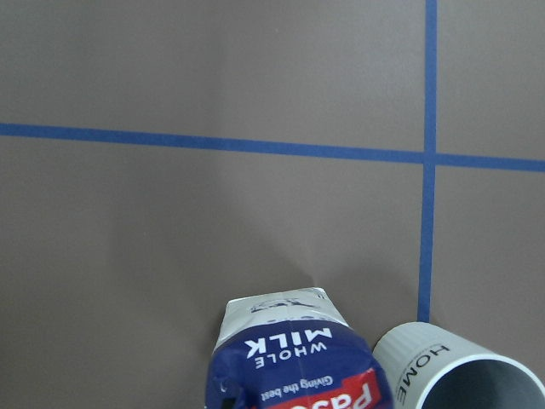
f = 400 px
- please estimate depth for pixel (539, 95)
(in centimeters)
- The camera is 33.2 cm from pixel (539, 95).
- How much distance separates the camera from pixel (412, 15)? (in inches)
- About 13.0 in from the camera.
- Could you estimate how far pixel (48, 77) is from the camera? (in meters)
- 0.312 m from the camera.
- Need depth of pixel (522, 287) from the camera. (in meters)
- Around 0.323 m.
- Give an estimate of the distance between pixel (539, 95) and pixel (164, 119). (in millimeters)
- roughly 312 mm
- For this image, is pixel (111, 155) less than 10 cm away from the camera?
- No
